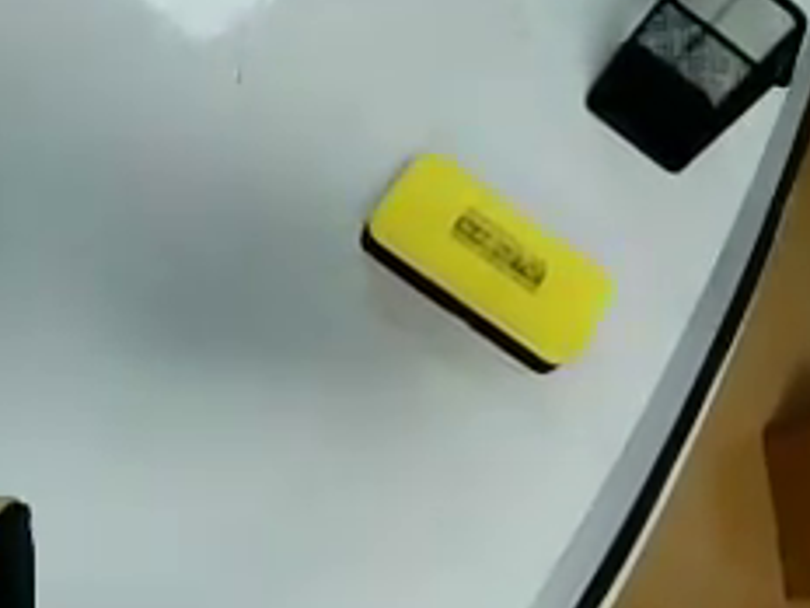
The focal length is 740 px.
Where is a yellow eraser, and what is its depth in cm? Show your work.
Location: (441, 232)
Edges: (390, 193), (589, 335)
Size in pixels = sqrt((589 - 390)^2 + (335 - 193)^2) = 244 px
Actual size ≈ 10.7 cm
Distance from the camera = focal length * actual size / size in pixels = 740 * 10.7 / 244 = 32.5 cm
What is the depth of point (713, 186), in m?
0.422
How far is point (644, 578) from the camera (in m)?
1.070
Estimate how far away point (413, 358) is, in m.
0.314
